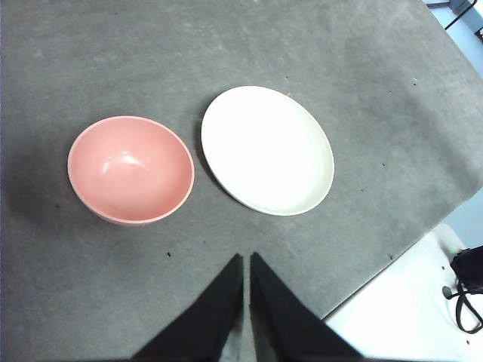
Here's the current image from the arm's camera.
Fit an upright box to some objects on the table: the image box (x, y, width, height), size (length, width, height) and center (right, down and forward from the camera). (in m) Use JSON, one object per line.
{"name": "pink bowl", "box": [68, 115, 126, 110], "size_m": [0.119, 0.117, 0.046], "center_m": [-0.118, -0.007, 0.379]}
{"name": "white plate", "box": [202, 86, 132, 130], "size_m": [0.195, 0.190, 0.020], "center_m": [0.039, -0.045, 0.484]}

